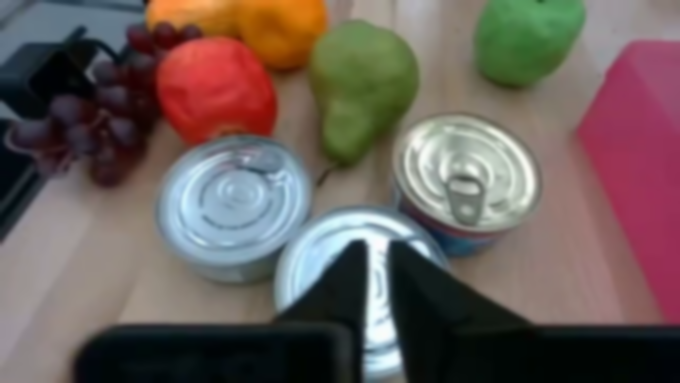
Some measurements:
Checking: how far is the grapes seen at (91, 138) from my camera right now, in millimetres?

211

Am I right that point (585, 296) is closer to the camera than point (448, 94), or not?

Yep.

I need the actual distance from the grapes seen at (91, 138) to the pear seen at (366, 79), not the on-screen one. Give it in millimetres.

175

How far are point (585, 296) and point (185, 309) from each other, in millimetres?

230

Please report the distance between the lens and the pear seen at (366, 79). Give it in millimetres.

216

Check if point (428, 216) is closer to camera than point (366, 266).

Nope.

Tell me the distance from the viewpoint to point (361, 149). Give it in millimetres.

235

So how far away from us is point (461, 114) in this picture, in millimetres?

218

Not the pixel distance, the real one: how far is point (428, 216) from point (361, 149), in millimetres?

77

